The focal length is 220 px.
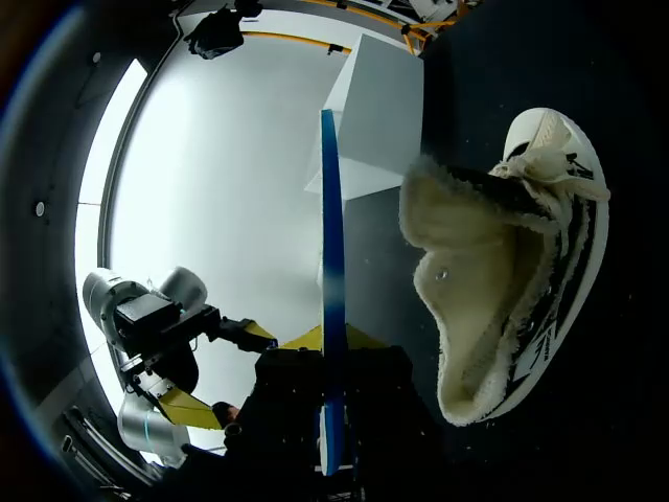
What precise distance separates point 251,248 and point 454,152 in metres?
1.429

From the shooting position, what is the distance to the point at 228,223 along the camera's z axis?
1.398 meters

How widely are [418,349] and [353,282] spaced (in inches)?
11.19

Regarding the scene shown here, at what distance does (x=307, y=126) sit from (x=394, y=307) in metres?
1.471

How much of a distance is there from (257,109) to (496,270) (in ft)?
5.588

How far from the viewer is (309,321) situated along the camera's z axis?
1628mm

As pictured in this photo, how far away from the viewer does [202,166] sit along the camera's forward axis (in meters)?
1.294

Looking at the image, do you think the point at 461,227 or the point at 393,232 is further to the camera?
the point at 393,232

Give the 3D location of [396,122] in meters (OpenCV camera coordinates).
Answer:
(0.098, -0.205, 0.309)

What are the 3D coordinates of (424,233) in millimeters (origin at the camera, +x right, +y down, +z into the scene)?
(49, -8, 116)

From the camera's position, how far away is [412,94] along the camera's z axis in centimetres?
31.0

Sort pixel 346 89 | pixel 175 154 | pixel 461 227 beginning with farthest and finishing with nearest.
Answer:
pixel 175 154
pixel 346 89
pixel 461 227

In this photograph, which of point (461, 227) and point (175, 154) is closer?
point (461, 227)

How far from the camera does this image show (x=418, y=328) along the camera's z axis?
0.269 meters

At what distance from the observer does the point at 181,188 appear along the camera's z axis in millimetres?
1278

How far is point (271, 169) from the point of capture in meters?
1.406

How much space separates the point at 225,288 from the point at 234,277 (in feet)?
0.366

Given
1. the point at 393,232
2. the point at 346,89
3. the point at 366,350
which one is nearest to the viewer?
the point at 366,350

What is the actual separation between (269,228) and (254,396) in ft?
4.858

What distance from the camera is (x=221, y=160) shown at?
1.318 meters

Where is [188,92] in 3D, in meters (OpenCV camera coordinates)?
(-1.202, -1.268, 1.149)

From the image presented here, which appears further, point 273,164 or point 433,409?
point 273,164

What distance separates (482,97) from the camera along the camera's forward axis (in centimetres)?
18.5
